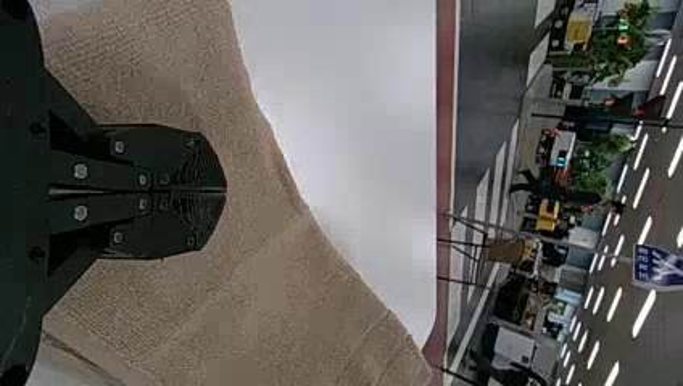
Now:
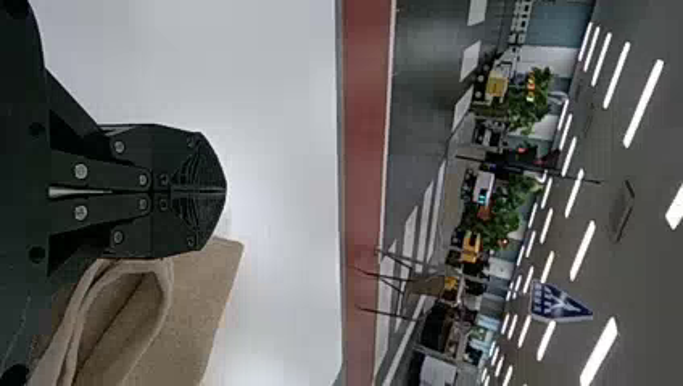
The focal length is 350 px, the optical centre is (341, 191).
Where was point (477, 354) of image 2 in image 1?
[557, 328]
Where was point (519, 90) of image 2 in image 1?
[606, 34]
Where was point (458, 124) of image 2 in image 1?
[533, 78]
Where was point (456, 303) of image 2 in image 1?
[533, 274]
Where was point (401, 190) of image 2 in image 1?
[472, 152]
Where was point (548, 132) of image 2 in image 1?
[643, 82]
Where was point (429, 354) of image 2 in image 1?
[503, 325]
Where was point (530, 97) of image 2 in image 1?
[623, 39]
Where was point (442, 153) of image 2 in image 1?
[515, 111]
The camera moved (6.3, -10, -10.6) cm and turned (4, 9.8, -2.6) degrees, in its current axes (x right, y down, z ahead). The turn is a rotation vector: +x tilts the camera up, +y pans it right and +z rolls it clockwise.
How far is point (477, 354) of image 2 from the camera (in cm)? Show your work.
In image 1: (557, 328)
Lens distortion: small
Corrected for the turn = (557, 328) rotated by (-4, -9.8, 2.6) degrees = (480, 352)
Shift in x = 480 - 477 = 3 px, too small to triangulate
Depth by eye ≈ 1021.8 cm
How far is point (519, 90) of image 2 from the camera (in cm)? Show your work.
In image 1: (606, 34)
Lens distortion: small
Corrected for the turn = (606, 34) rotated by (-4, -9.8, 2.6) degrees = (522, 86)
Shift in y = 86 - 90 = -4 px, too small to triangulate
Depth by eye ≈ 876.7 cm
